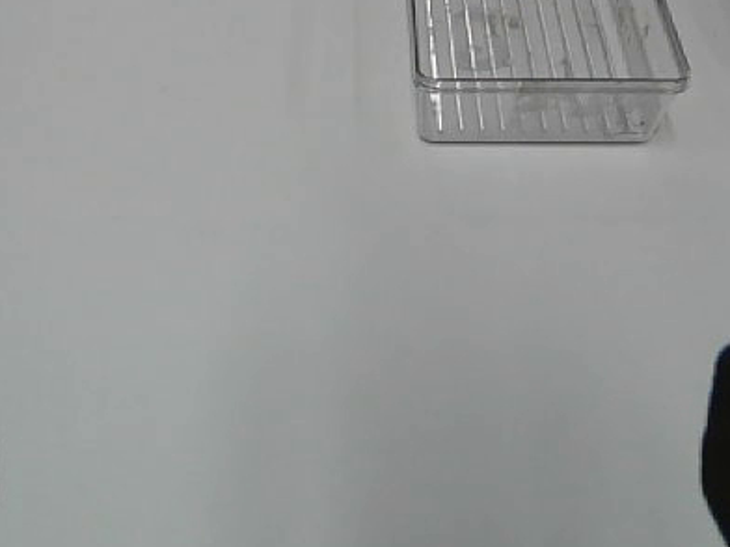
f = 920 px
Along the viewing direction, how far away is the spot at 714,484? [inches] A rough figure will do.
5 in

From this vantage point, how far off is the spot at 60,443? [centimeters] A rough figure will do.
37 cm

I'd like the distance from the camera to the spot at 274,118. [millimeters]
481 mm

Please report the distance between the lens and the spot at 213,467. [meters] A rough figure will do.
0.37 m

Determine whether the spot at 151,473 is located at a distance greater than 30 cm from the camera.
yes

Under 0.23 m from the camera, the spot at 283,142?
no

